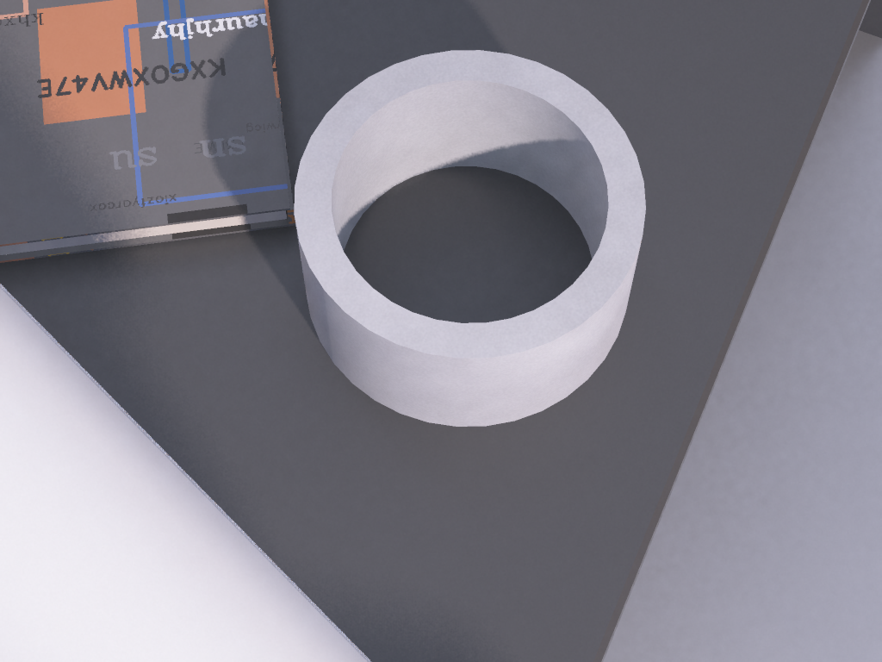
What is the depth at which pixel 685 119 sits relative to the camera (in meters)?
0.56

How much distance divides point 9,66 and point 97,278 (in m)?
0.07

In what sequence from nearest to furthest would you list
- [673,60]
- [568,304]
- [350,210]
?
1. [568,304]
2. [350,210]
3. [673,60]

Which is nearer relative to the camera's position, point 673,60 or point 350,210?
point 350,210

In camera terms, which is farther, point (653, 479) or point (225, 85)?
point (225, 85)

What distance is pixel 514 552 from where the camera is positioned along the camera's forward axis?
0.50 meters

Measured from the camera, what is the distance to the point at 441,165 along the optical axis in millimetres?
548

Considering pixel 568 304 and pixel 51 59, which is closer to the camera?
pixel 568 304

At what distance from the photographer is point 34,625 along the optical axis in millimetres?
201

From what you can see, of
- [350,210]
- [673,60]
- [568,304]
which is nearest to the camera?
[568,304]

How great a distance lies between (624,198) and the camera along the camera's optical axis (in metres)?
0.49

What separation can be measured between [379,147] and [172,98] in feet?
0.23

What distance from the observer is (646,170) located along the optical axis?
1.804ft

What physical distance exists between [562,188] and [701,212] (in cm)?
4.4

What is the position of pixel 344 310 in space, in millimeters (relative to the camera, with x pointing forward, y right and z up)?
(476, -26, 5)

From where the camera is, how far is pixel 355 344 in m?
0.49

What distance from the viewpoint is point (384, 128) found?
1.685 ft

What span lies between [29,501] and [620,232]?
0.992ft

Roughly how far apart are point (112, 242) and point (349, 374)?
85mm

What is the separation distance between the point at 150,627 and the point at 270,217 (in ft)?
1.12

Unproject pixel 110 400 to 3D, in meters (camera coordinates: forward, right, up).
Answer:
(0.220, -0.041, -0.009)

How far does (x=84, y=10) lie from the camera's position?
56.0 centimetres

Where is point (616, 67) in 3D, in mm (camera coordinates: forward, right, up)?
(566, 55, 83)
